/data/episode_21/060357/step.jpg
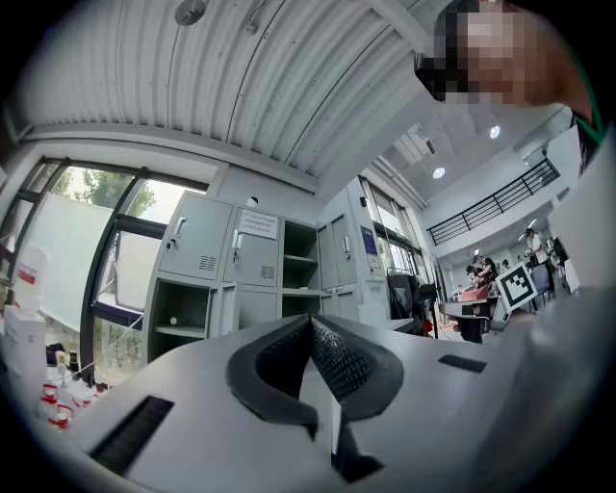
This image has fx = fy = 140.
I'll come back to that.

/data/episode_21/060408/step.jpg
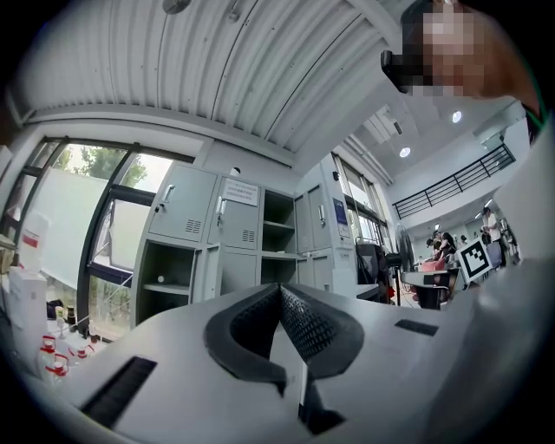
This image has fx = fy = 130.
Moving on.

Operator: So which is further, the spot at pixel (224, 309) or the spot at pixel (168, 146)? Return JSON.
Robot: {"answer": "spot at pixel (168, 146)"}
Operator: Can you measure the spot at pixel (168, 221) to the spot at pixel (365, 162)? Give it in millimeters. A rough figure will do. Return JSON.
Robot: {"answer_mm": 5884}
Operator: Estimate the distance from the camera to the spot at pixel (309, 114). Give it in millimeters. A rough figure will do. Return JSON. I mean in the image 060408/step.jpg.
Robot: {"answer_mm": 1272}
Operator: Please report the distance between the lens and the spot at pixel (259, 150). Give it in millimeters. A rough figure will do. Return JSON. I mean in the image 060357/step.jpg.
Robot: {"answer_mm": 1480}
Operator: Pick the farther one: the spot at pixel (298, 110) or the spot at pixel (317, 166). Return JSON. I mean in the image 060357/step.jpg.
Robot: {"answer": "spot at pixel (317, 166)"}
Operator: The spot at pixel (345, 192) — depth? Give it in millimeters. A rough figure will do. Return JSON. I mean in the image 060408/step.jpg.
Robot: {"answer_mm": 3159}
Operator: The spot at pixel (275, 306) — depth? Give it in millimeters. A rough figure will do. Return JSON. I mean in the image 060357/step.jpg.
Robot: {"answer_mm": 672}
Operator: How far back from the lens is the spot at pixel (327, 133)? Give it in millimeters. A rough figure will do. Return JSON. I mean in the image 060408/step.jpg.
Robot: {"answer_mm": 1264}
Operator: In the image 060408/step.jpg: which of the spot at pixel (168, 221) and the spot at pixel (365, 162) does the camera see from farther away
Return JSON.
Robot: {"answer": "spot at pixel (365, 162)"}
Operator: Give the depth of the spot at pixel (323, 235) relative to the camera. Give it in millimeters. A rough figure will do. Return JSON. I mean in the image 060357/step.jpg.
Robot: {"answer_mm": 975}
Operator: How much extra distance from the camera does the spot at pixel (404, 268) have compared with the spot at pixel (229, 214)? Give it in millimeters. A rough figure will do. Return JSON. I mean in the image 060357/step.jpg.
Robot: {"answer_mm": 2446}
